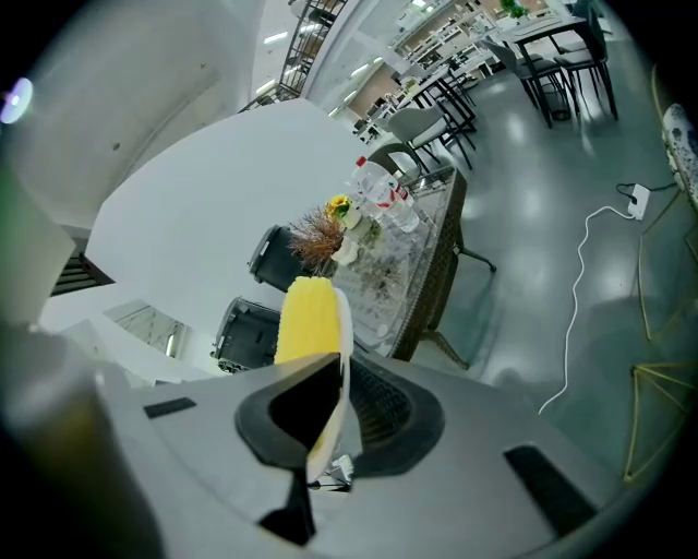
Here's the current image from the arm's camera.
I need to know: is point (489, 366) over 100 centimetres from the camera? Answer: No.
